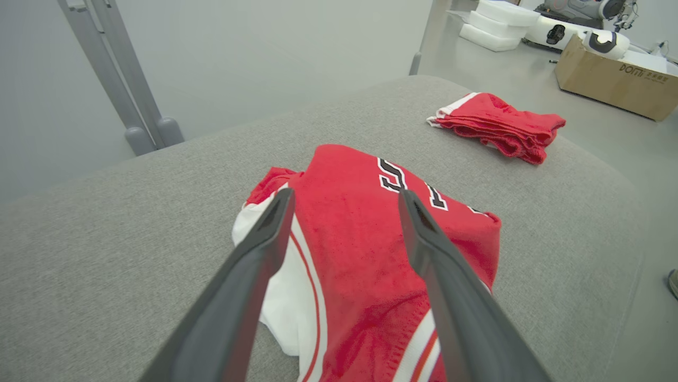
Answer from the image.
shallower of pixel (531, 62) and pixel (584, 196):
Pixel (584, 196).
shallower of pixel (117, 14) and pixel (421, 175):
Pixel (421, 175).
shallower of pixel (322, 190) and pixel (341, 127):
Pixel (322, 190).
depth reading for pixel (411, 345):
13 cm.
